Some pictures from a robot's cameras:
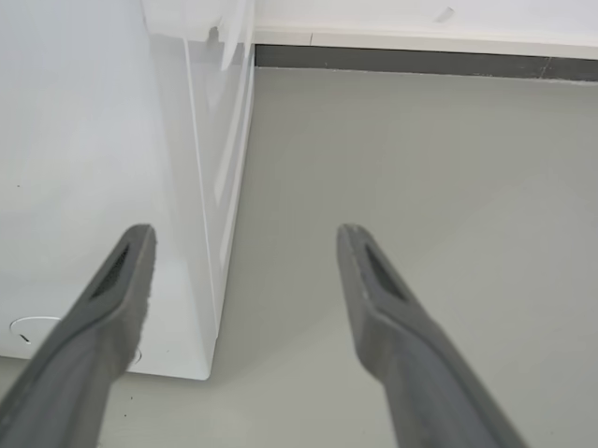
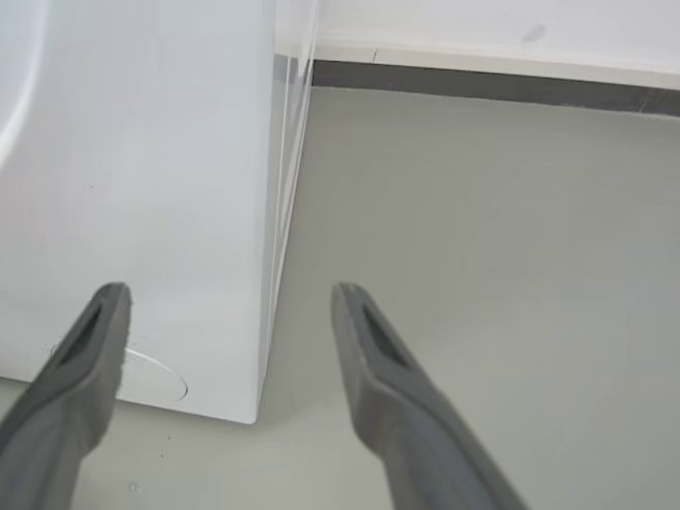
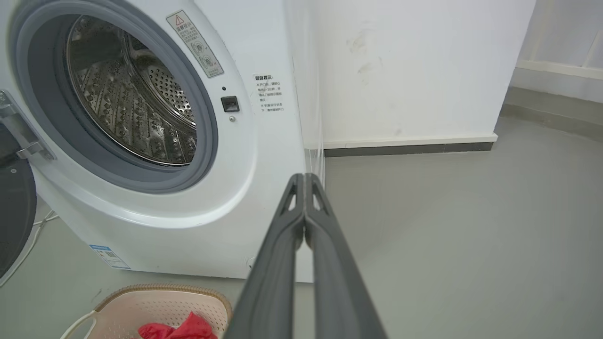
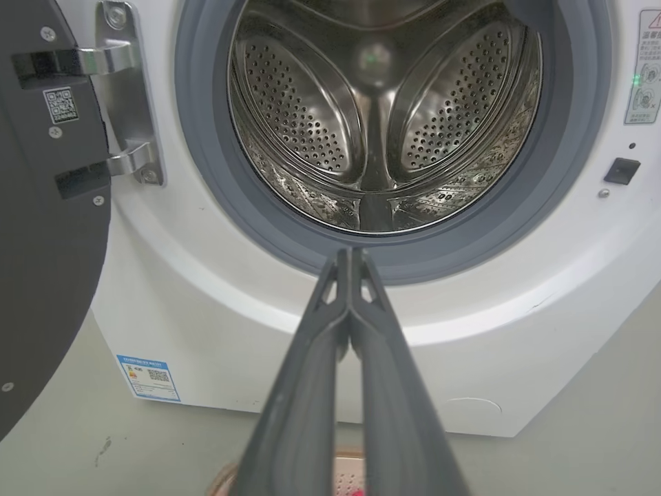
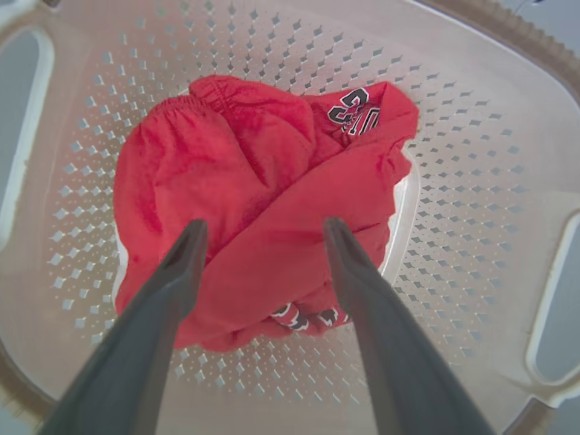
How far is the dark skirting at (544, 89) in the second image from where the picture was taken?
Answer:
83.6 centimetres.
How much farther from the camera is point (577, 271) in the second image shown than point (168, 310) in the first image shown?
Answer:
31.7 centimetres.
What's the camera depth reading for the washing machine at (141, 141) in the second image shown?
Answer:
20.5 centimetres.
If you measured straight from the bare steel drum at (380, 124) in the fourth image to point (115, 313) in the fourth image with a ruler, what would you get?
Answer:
51.8 centimetres.
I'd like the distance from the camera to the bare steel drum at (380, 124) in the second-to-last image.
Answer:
64.0 centimetres.
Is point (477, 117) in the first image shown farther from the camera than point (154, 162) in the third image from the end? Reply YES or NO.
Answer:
YES.
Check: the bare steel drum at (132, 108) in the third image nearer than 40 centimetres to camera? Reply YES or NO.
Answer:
NO.
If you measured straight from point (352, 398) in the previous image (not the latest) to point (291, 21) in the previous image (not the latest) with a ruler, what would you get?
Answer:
59.5 centimetres.
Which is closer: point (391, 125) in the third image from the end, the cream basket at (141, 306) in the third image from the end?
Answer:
The cream basket at (141, 306) in the third image from the end.
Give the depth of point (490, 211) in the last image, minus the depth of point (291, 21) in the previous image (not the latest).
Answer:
-31.7 centimetres.
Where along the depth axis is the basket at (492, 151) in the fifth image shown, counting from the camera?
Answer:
22.0 centimetres.
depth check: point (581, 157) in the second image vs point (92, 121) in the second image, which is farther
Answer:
Point (581, 157) in the second image.
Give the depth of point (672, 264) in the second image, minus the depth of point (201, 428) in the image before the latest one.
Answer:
12.5 centimetres.
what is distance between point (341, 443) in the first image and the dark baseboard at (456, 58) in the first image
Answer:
64.9 centimetres.
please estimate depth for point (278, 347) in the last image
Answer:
23.9 centimetres.
